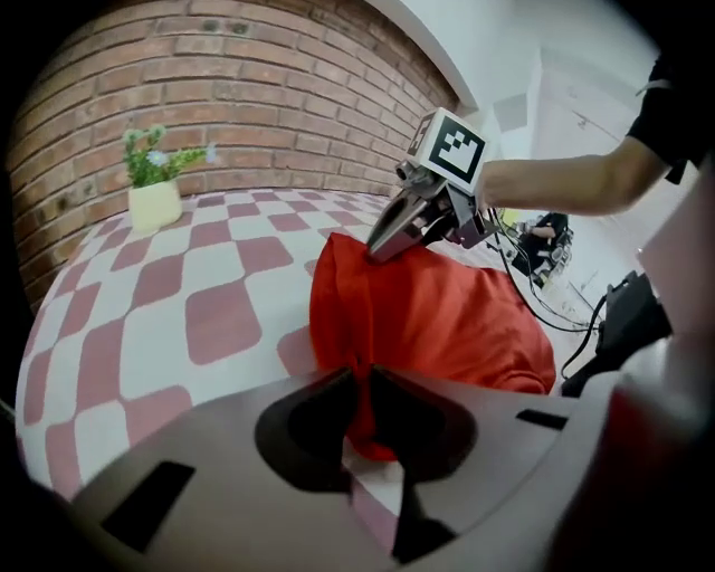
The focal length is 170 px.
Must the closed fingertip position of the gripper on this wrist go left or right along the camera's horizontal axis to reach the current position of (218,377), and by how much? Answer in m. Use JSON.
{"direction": "left", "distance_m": 0.107}

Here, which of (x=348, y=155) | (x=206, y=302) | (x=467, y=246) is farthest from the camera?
(x=348, y=155)

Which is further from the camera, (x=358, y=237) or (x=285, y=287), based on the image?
(x=358, y=237)

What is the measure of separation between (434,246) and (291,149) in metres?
0.495

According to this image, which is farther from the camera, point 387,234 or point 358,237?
point 358,237

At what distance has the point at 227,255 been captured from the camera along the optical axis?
187mm

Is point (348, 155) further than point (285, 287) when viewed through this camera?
Yes

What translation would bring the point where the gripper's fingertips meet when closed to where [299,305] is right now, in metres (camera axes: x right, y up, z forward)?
(-0.065, 0.033, 0.053)

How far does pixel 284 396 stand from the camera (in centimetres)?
6.1

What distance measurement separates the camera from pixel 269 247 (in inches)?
8.74

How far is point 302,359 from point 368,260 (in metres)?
0.128

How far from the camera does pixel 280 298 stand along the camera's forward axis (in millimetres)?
163

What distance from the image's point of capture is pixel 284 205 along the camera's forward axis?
35.9 centimetres

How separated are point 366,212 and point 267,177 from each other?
31.5 centimetres

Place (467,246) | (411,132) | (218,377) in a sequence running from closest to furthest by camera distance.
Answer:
(218,377) < (467,246) < (411,132)

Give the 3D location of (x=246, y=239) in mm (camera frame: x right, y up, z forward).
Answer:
(-165, 68, 222)

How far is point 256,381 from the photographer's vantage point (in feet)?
0.331

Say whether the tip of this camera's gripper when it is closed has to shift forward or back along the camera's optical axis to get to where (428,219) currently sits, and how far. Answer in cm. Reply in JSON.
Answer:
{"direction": "forward", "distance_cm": 6.4}

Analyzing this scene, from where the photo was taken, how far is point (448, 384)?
64 mm

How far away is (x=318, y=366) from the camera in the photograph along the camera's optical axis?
0.420ft

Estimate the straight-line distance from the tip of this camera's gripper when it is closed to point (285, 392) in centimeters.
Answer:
6.1

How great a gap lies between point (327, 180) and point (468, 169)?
540 mm

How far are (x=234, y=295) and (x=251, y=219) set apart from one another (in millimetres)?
195

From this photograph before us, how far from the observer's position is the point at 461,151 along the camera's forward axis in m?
0.120

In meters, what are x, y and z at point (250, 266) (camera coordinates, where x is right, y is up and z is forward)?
(-0.128, 0.023, 0.185)

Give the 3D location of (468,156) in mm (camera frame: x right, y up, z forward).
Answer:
(108, 124, 122)

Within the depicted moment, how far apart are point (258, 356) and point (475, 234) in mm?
274
